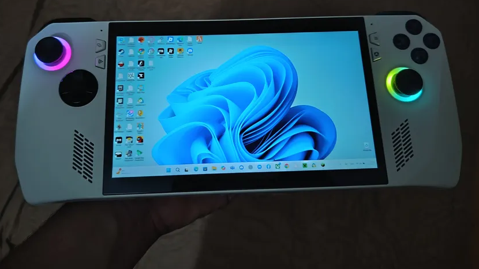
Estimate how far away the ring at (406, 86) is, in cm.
24.0
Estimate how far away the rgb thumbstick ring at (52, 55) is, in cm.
23.8
